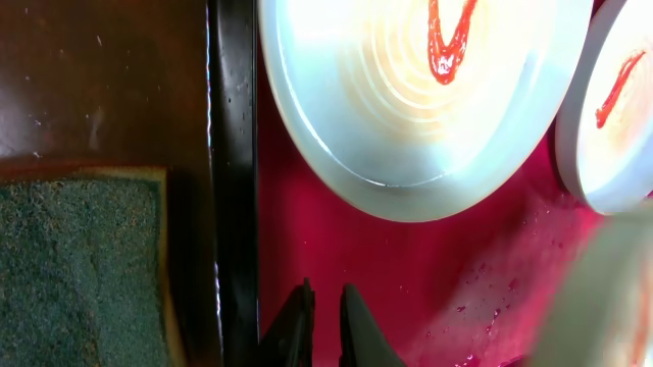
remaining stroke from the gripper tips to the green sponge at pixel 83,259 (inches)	0.3
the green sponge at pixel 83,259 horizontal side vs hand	left
